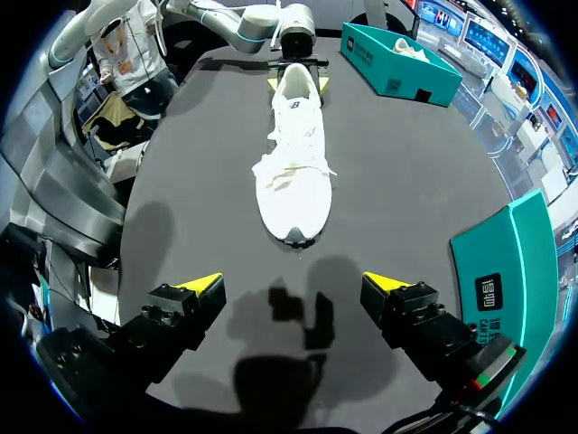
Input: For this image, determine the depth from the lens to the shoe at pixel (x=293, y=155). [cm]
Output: 23.5 centimetres
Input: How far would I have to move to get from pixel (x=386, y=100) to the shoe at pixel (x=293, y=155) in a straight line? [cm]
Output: 36.8 centimetres
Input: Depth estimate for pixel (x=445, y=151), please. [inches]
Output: 13.1 inches
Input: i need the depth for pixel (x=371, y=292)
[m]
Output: 0.090 metres
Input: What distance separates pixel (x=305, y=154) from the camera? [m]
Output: 0.237 metres
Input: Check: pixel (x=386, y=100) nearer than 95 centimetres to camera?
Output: Yes
